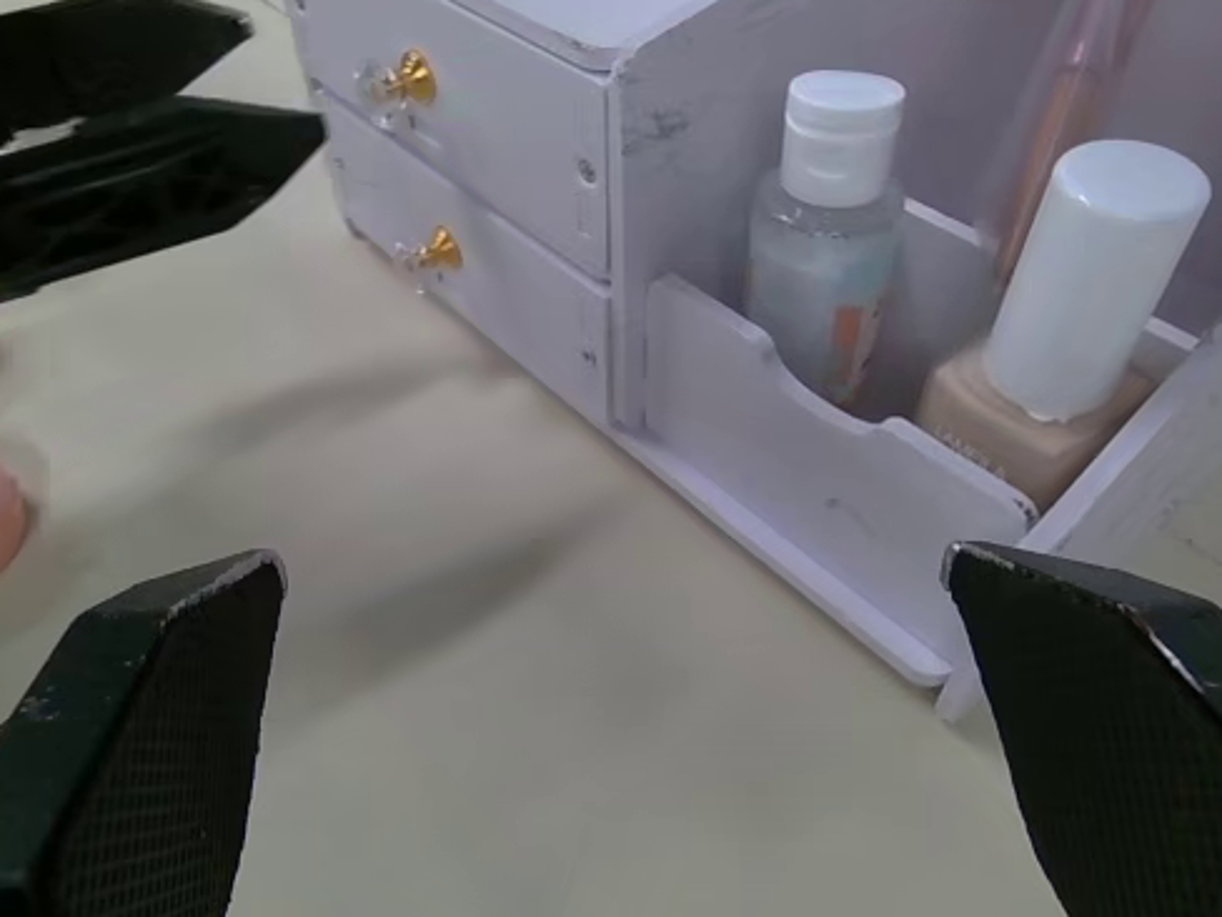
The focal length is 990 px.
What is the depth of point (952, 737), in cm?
22.6
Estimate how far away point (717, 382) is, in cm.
23.7
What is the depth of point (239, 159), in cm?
20.5
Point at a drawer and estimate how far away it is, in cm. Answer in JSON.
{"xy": [512, 124], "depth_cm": 23.5}
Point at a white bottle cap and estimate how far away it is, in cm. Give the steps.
Location: (1123, 204)
Edge pixels: (1023, 406), (1151, 146)
Apparent size = √((1151 - 1023)² + (406 - 146)²) = 290 px
Physical size ≈ 4.9 cm
Depth = focal length · physical size / apparent size = 990 · 4.9 / 290 = 16.7 cm
